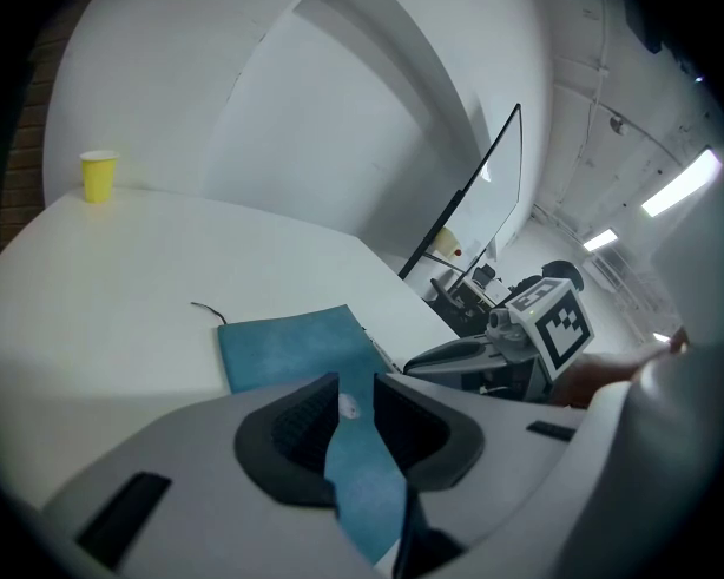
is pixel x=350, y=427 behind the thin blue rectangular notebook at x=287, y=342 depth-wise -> no
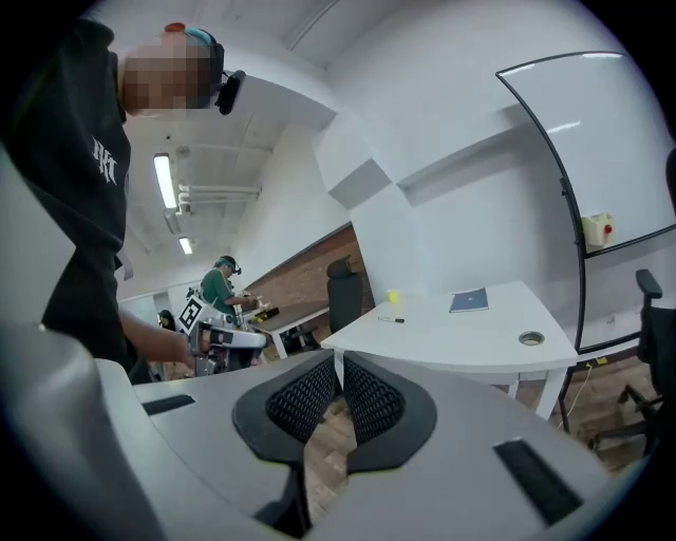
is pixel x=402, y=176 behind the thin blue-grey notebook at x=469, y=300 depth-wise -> yes
